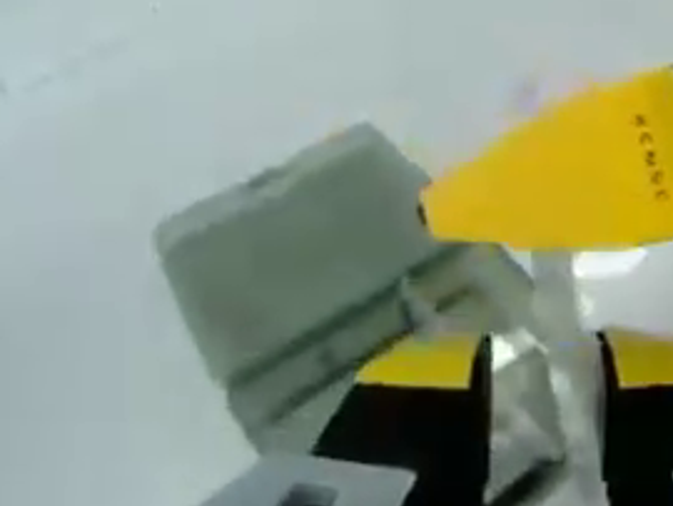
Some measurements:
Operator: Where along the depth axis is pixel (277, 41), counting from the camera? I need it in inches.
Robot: 17.6 inches
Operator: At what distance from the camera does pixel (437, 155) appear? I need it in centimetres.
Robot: 36.0 centimetres
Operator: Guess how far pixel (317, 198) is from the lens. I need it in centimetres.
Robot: 33.4 centimetres
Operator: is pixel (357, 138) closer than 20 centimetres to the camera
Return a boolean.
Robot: false
